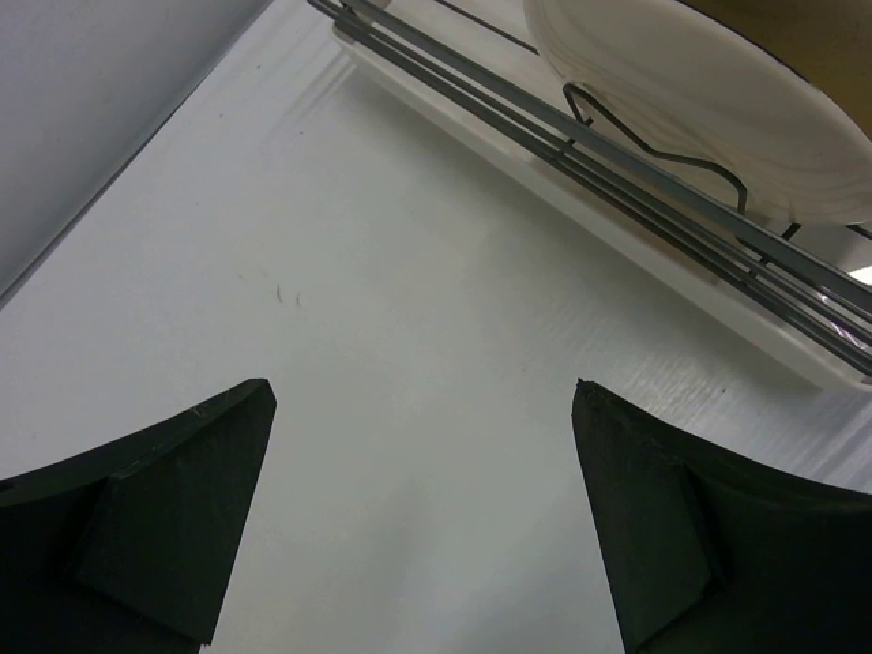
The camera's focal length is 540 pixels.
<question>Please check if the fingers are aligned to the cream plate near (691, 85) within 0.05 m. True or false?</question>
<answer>false</answer>
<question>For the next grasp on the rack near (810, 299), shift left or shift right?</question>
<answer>right</answer>
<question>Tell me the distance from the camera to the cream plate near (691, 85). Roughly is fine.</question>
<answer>0.15 m</answer>
